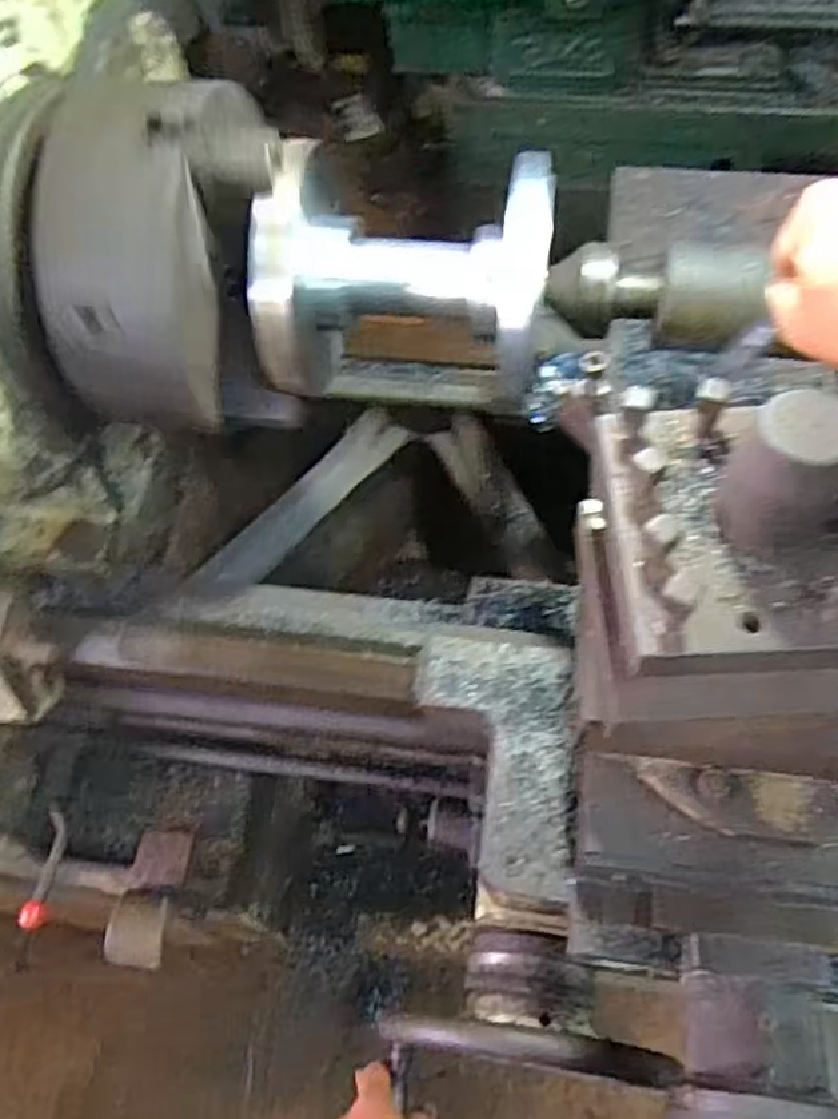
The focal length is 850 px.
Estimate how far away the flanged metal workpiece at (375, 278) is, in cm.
55.3
